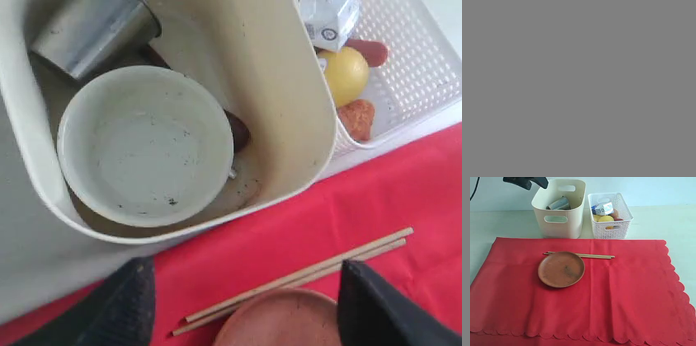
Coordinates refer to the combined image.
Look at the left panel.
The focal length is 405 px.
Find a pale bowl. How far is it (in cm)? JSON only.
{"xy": [146, 144], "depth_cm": 35.5}
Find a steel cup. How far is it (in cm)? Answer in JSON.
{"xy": [93, 34], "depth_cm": 30.9}
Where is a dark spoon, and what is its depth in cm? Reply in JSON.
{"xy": [238, 132], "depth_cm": 37.0}
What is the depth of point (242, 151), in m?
0.378
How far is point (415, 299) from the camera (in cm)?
39.4
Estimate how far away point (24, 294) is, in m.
0.313
